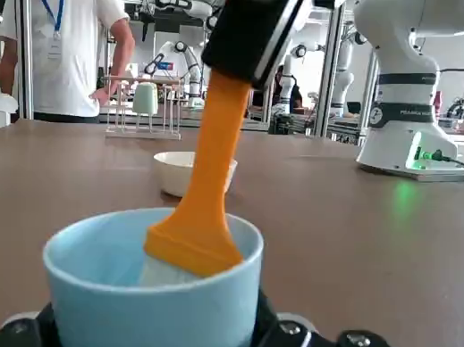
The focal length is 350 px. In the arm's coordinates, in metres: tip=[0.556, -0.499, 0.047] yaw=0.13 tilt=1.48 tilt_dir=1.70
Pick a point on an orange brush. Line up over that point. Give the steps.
Orange brush: at (205, 170)
Spot straight below the gripper: (165, 286)
Offset right in the picture ≈ 0.013 m
Offset up in the picture ≈ -0.023 m, after correcting for the viewing angle (in raw pixels, the point is above the landing spot)
Picture right, in the arm's axes = (cos(yaw), sin(yaw)) = (cos(0.13), sin(0.13)) = (0.992, 0.130)
Picture up, in the arm's axes = (-sin(yaw), cos(yaw)) = (-0.130, 0.992)
Move = offset right · picture right + offset up · picture up = 0.013 · (0.992, 0.130) + (-0.023) · (-0.130, 0.992) = (0.016, -0.021) m
Target = tip + move = (0.556, -0.499) + (0.016, -0.021) = (0.572, -0.520) m
Length of the move = √(0.016² + (-0.021)²) = 0.026 m
Lined up already (within 0.02 m)? 0.026 ≥ 0.02, so no
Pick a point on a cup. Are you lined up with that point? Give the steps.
Cup: at (156, 303)
Spot straight below the gripper: (165, 286)
Offset right in the picture ≈ 0.001 m
Offset up in the picture ≈ -0.068 m
Picture right, in the arm's axes = (cos(yaw), sin(yaw)) = (cos(0.13), sin(0.13)) = (0.992, 0.130)
Picture up, in the arm's axes = (-sin(yaw), cos(yaw)) = (-0.130, 0.992)
Move = offset right · picture right + offset up · picture up = 0.001 · (0.992, 0.130) + (-0.068) · (-0.130, 0.992) = (0.010, -0.067) m
Target = tip + move = (0.556, -0.499) + (0.010, -0.067) = (0.566, -0.566) m
Length of the move = √(0.010² + (-0.067)²) = 0.068 m
Lined up (within 0.02 m)? 0.068 ≥ 0.02, so no
